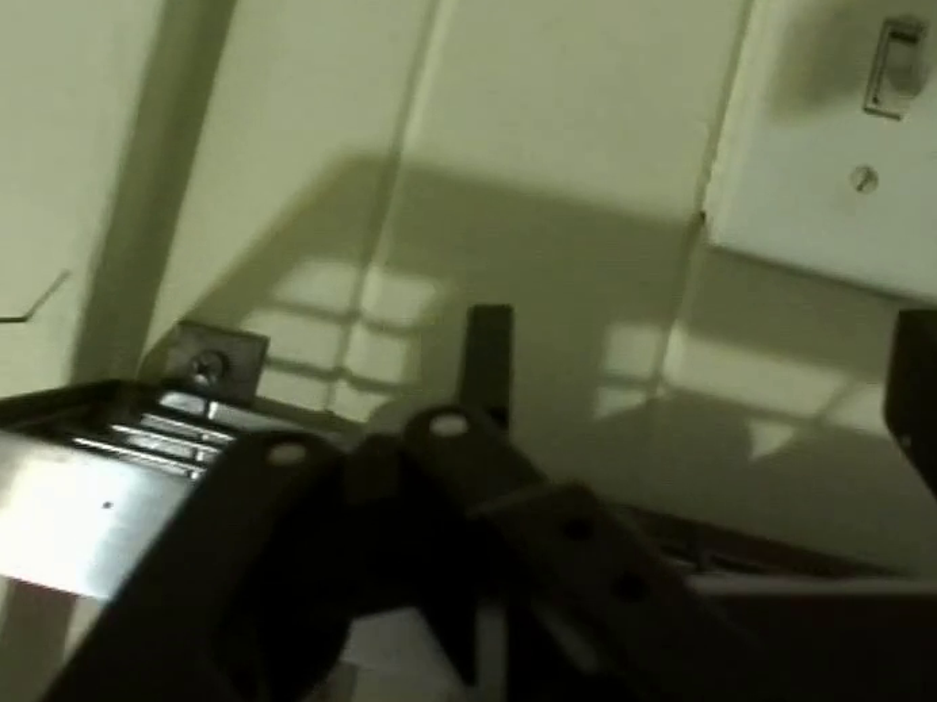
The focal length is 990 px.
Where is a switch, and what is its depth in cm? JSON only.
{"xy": [891, 66], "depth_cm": 26.3}
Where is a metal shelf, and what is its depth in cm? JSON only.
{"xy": [27, 501], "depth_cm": 17.5}
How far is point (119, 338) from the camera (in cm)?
26.4
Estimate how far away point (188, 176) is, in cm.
27.0
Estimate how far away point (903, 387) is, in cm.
16.2
